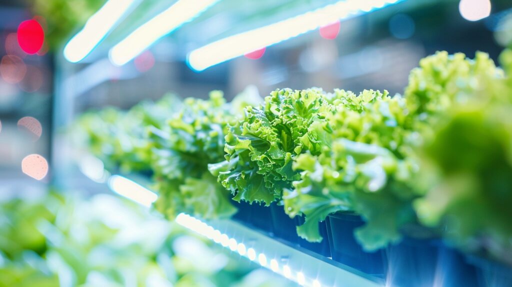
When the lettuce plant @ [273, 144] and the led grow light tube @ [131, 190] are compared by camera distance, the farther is the led grow light tube.
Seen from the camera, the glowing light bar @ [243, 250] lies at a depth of 0.934 m.
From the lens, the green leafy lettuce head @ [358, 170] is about 0.653 m away.
